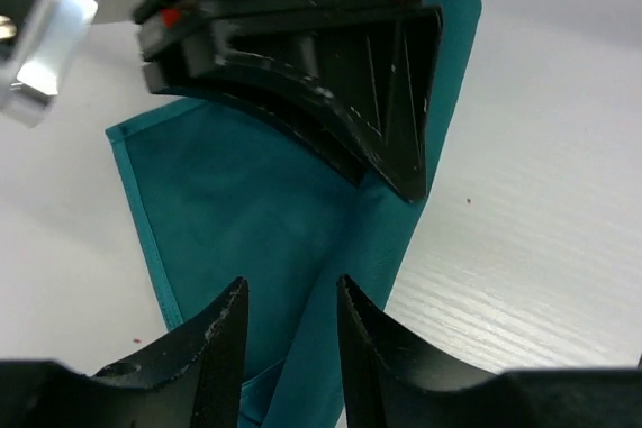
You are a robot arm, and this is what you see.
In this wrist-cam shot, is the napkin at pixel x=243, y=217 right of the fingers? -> No
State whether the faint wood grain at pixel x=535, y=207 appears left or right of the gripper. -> Right
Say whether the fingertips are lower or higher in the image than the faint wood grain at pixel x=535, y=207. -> Lower
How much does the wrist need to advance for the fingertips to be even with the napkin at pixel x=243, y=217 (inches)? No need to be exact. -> 3 in
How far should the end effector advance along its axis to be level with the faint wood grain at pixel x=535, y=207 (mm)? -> 67 mm
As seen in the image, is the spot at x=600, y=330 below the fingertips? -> Yes
